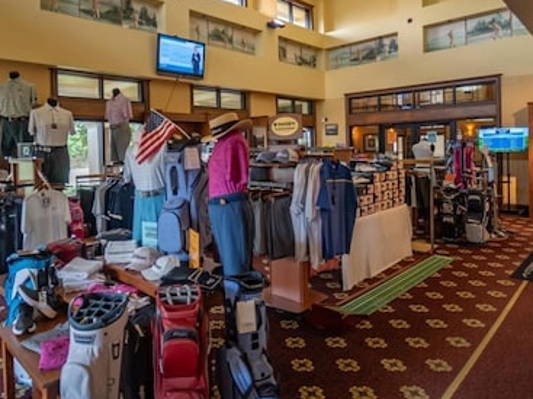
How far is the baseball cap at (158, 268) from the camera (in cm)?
236.9
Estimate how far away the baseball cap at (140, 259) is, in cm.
255.5
